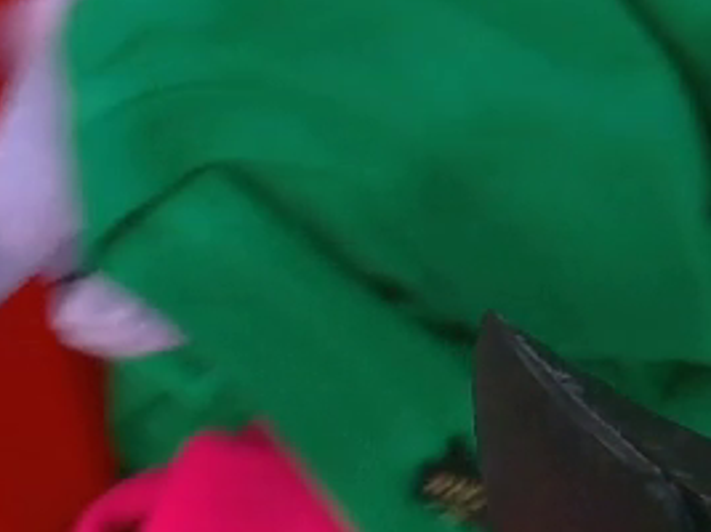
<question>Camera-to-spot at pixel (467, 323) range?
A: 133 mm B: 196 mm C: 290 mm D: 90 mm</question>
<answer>B: 196 mm</answer>
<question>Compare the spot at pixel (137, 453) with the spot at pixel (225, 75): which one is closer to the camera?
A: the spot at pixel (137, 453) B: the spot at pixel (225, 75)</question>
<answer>B: the spot at pixel (225, 75)</answer>
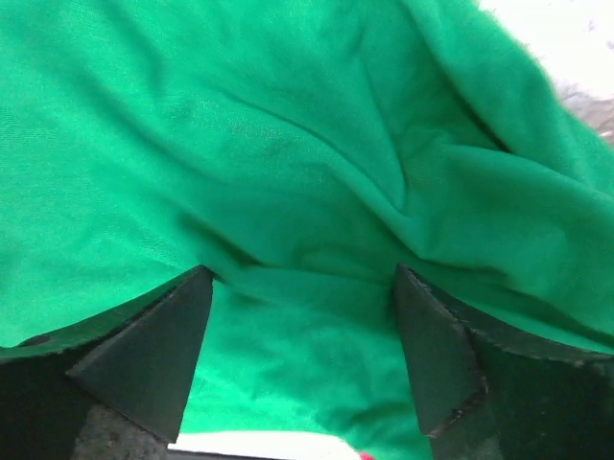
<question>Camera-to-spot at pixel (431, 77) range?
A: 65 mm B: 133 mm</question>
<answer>B: 133 mm</answer>
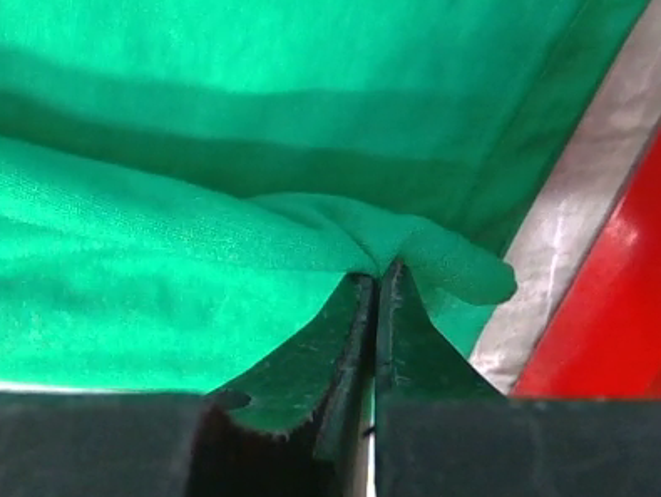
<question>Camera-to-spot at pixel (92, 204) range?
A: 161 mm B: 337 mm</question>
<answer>A: 161 mm</answer>
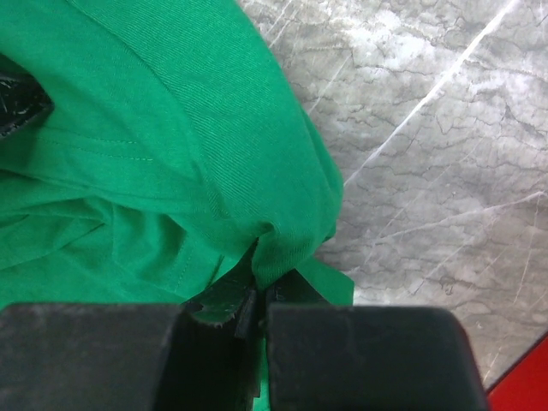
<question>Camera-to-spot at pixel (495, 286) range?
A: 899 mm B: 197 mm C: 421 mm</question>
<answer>B: 197 mm</answer>
